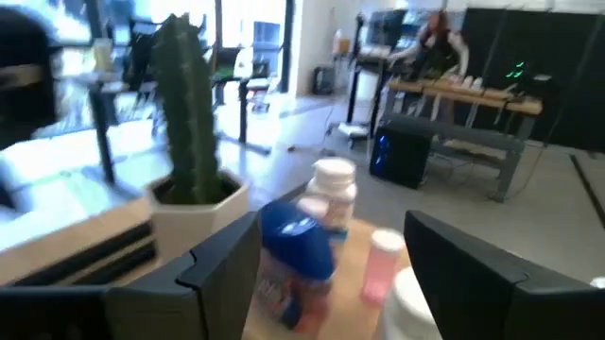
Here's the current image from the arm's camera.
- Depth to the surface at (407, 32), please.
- I'd say 3.1 m.
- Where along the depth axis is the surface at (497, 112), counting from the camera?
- Close to 2.7 m.
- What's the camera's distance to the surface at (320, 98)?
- 5.3 m, roughly.
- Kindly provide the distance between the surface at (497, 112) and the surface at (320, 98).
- ~3.0 m
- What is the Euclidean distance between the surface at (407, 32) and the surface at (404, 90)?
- Roughly 0.8 m.
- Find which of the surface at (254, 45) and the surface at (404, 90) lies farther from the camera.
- The surface at (254, 45), by depth.
